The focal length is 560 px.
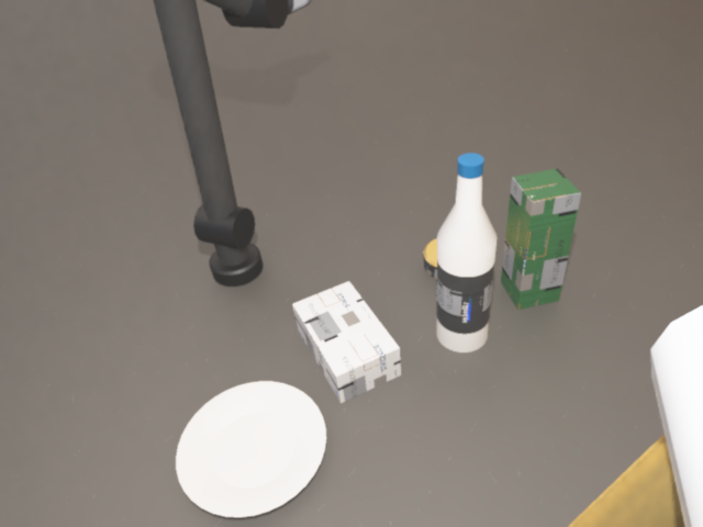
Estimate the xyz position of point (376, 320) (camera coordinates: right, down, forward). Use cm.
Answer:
(3.5, 8.1, 80.8)

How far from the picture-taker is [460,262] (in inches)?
28.16

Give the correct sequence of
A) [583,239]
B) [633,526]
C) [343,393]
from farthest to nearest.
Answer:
[583,239] > [343,393] > [633,526]

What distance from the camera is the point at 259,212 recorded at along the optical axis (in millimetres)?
1148

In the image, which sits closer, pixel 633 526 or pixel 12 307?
pixel 633 526

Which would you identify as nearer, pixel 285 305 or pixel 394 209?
pixel 285 305

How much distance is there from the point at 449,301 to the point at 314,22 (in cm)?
158.0

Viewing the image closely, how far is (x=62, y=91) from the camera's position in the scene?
1748mm

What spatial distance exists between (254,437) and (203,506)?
0.11 m

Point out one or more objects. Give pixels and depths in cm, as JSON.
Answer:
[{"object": "bottle", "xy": [466, 264], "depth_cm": 71.4}, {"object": "plate", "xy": [250, 449], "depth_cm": 73.2}, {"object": "box", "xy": [538, 236], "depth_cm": 78.8}]

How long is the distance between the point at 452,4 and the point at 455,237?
1622 mm

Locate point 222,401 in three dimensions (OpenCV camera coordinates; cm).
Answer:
(-17.9, 19.1, 78.2)

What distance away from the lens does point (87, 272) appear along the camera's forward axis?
41.36 inches

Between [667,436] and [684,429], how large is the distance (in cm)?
2.5

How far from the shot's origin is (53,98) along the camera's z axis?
171.4cm

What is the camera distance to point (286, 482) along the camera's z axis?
26.98 inches

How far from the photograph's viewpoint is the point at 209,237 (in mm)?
929

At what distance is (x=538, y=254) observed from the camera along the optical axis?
0.81 metres
